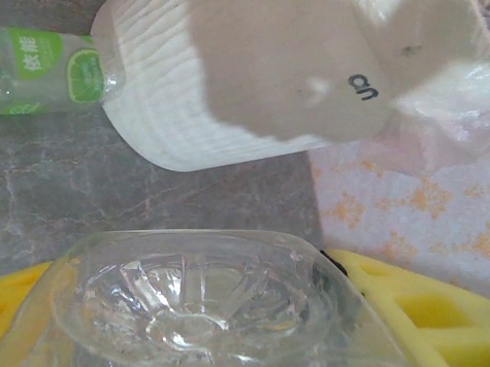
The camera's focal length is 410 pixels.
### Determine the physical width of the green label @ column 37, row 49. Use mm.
about 33mm

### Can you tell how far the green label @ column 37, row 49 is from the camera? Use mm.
about 291mm

